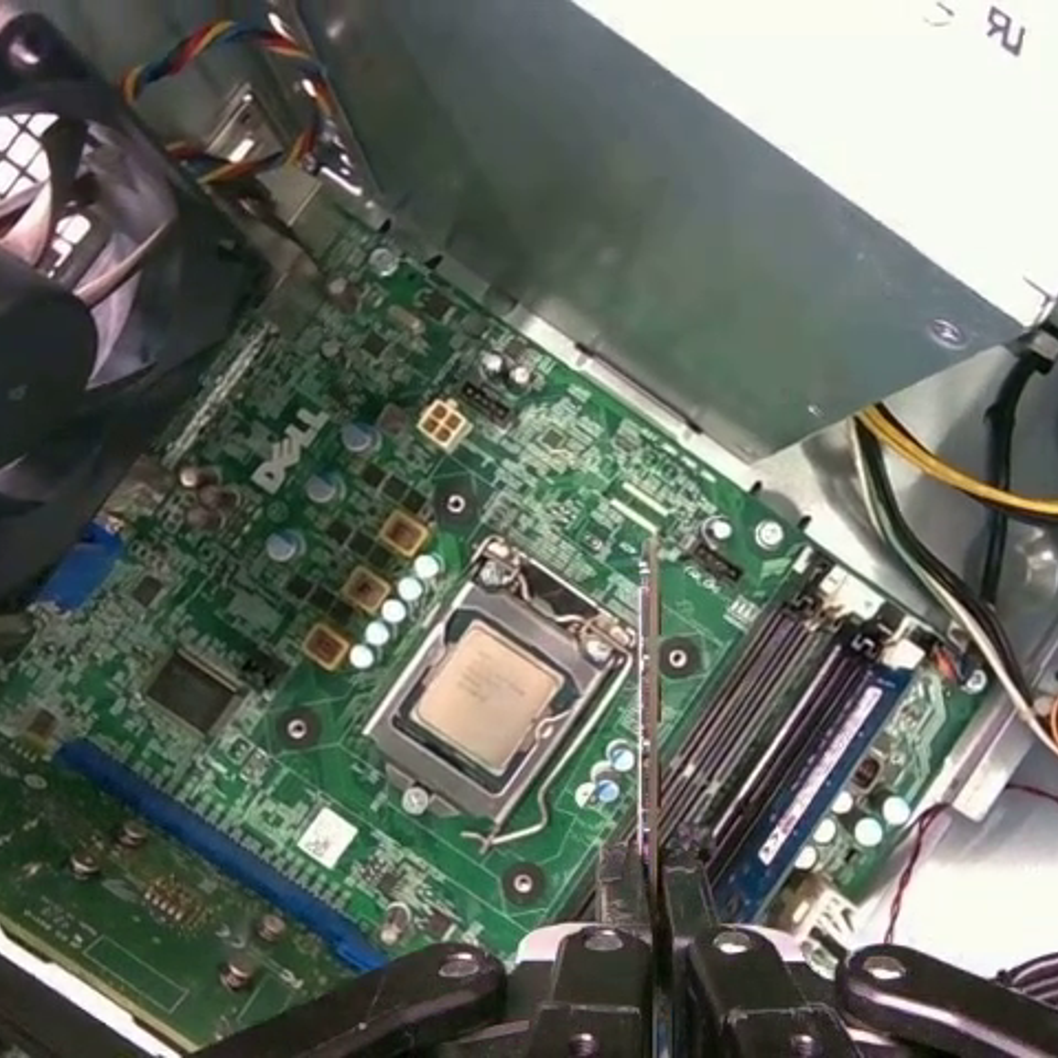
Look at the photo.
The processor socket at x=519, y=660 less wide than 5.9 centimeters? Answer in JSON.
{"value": true}
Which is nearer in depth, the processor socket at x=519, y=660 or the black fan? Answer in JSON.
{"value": "black fan"}
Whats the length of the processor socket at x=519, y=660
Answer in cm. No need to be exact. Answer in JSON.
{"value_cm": 7}
